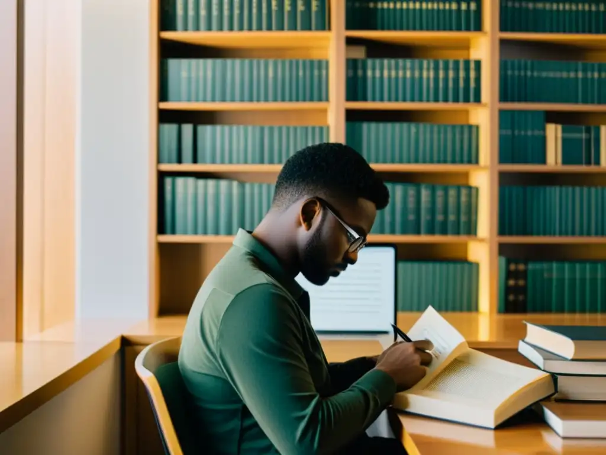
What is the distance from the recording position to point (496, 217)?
255cm

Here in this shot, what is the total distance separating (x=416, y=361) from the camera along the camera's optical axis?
1.21 metres

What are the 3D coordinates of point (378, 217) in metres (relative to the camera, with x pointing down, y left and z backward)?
(-0.04, -0.31, -2.57)

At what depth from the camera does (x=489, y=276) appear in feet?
8.38

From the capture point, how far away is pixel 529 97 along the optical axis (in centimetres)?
263

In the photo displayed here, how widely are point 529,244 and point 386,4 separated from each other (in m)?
1.25

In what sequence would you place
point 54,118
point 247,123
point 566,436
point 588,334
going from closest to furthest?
point 566,436 < point 588,334 < point 54,118 < point 247,123

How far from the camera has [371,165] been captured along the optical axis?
2.55 meters

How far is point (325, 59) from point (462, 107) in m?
0.62

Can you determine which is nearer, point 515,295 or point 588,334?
point 588,334

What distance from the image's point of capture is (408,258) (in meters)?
2.81

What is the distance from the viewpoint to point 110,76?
270cm

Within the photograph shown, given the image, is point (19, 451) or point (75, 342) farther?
point (75, 342)

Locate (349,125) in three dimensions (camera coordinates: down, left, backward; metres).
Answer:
(-0.42, -0.19, -2.57)

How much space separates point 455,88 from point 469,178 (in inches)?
17.6

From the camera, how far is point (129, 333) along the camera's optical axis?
2.15 metres

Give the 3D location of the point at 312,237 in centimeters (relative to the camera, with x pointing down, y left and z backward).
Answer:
(2, -2, -123)

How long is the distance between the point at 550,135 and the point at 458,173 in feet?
1.38

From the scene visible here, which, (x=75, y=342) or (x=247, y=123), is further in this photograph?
(x=247, y=123)

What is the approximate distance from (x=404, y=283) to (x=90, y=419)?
52.4 inches

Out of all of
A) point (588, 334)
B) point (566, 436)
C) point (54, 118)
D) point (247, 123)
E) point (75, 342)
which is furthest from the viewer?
point (247, 123)

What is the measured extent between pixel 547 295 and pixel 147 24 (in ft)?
6.78

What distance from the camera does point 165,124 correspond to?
2596 mm
